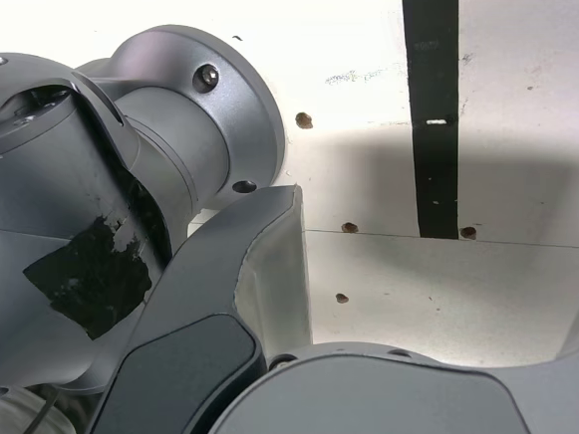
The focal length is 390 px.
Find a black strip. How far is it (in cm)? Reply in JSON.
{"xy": [431, 6], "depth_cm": 14.4}
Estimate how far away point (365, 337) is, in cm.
29.6
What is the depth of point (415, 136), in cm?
17.9
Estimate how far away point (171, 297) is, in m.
0.08
